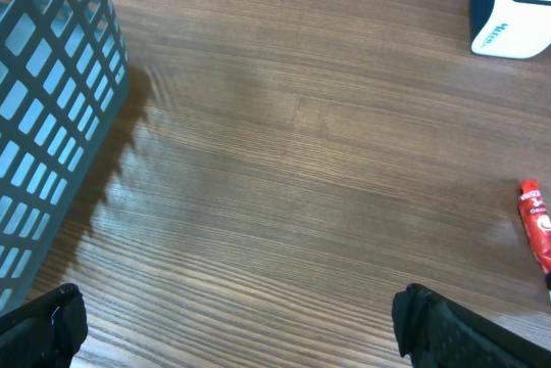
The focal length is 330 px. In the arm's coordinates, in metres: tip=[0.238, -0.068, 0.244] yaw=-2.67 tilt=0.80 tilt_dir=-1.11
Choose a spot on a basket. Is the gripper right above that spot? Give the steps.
Basket: at (22, 59)
Going straight down, the gripper lands at: (240, 302)
Gap right in the picture: about -0.147 m
Gap up in the picture: about 0.150 m
Picture right, in the arm's axes = (cos(yaw), sin(yaw)) = (cos(-2.67), sin(-2.67)) = (-0.891, -0.454)
Picture up, in the arm's axes = (-sin(yaw), cos(yaw)) = (0.454, -0.891)
Move = gap right * picture right + gap up * picture up = -0.147 * (-0.891, -0.454) + 0.150 * (0.454, -0.891) = (0.199, -0.067) m
Target = tip + move = (0.238, -0.068) + (0.199, -0.067) = (0.437, -0.135) m
Distance to move = sqrt(0.199^2 + (-0.067)^2) = 0.210 m
Lined up (within 0.02 m)? 0.210 >= 0.02, so no
